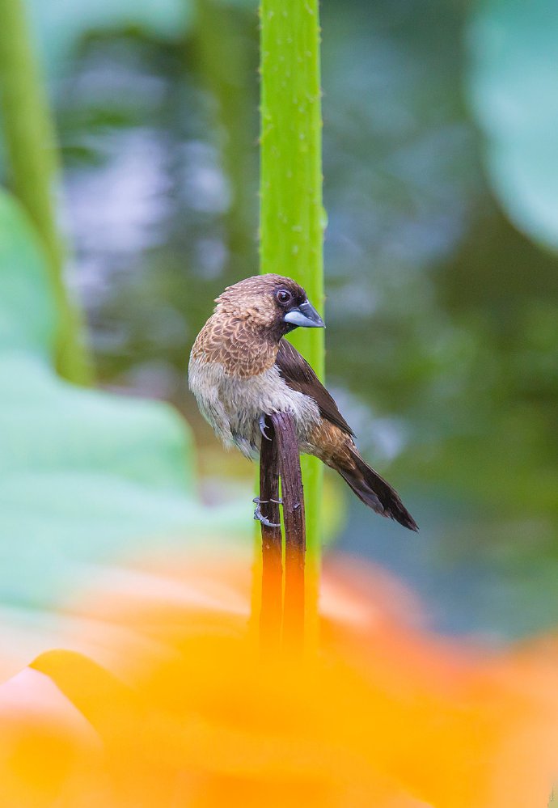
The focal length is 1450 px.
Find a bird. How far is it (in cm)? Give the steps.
Location: (276, 385)
Endpoints: (215, 300), (409, 528)
Apparent size = √((409 - 215)² + (528 - 300)²) = 299 px
Real size ≈ 8.9 cm
Distance from the camera = focal length × real size / apparent size = 1450 × 8.9 / 299 = 43.2 cm
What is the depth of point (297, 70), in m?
0.476
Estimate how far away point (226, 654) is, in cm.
55.9
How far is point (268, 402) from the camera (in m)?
0.433
